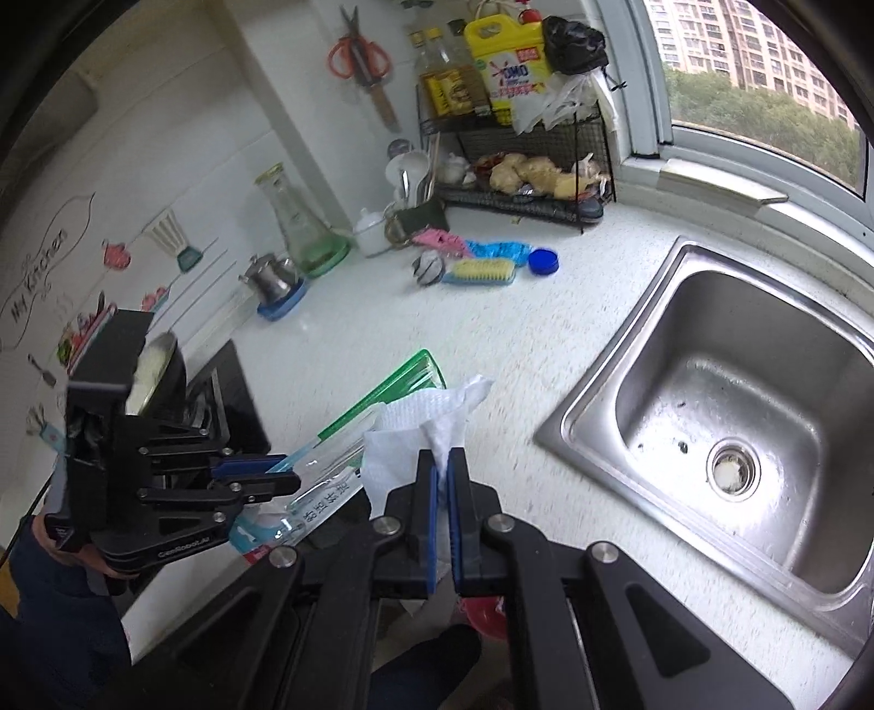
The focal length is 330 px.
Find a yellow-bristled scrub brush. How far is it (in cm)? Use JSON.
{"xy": [468, 272], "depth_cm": 44.4}
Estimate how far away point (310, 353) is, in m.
0.493
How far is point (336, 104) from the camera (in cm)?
46.5
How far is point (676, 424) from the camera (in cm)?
40.5
